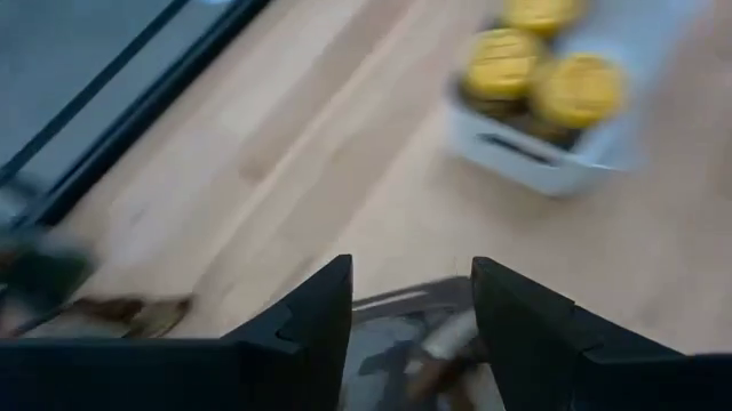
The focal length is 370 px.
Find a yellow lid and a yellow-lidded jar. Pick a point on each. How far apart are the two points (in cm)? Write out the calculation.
Yellow lid: at (507, 51), depth ≈ 24.3 cm
Yellow-lidded jar: at (538, 16), depth ≈ 25.0 cm
Gap in the image plane ≈ 3.7 cm
Depth gap = 25.0 - 24.3 = 0.7 cm
Distance = √(gap in the image plane² + depth gap²) = √(3.7² + 0.7²) = 3.8 cm
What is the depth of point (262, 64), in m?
0.40
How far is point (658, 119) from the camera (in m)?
0.34
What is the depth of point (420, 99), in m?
0.37
